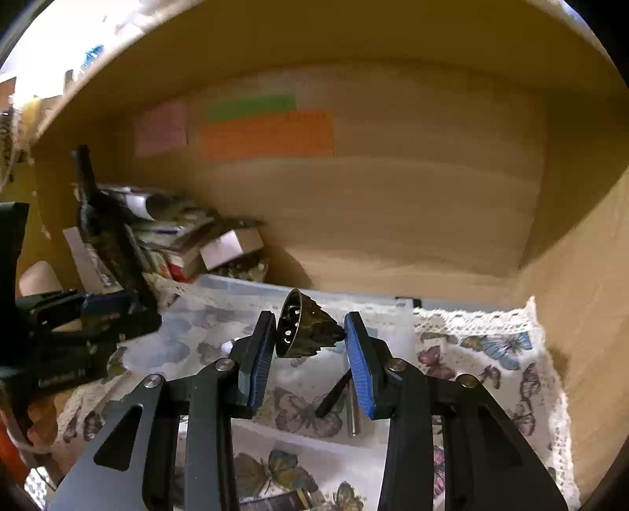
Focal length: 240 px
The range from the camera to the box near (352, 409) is 19.8 cm.
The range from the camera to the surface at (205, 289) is 32.4 cm.
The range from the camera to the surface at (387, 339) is 28.3 cm.
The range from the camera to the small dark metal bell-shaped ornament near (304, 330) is 10.7 cm.
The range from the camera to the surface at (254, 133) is 30.5 cm.
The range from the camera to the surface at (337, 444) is 17.5 cm.
